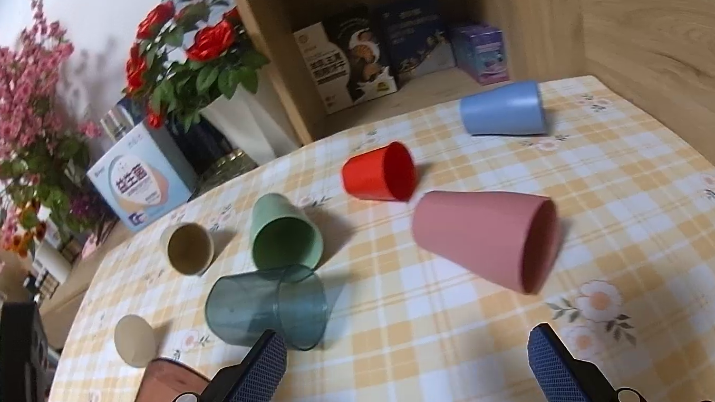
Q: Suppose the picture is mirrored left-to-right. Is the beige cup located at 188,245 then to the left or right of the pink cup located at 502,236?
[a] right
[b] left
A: [a]
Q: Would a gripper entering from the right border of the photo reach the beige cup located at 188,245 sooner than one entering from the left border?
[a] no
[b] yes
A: [a]
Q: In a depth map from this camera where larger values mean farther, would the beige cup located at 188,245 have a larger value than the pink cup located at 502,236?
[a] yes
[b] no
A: [a]
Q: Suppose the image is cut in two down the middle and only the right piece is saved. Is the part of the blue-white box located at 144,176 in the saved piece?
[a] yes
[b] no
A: [b]
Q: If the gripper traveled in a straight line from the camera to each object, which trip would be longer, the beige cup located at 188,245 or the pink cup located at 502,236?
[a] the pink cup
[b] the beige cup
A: [b]
